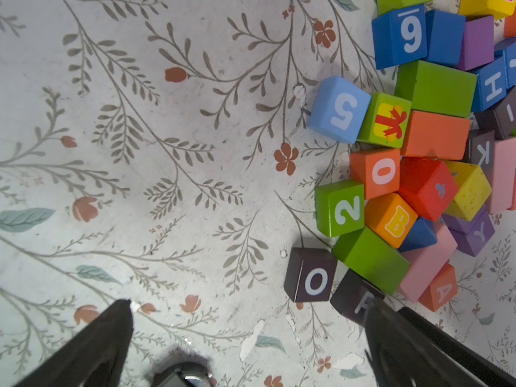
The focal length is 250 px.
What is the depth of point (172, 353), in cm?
15.4
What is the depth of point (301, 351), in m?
0.19
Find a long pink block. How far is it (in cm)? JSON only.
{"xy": [428, 259], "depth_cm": 19.5}
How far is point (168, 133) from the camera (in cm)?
13.2
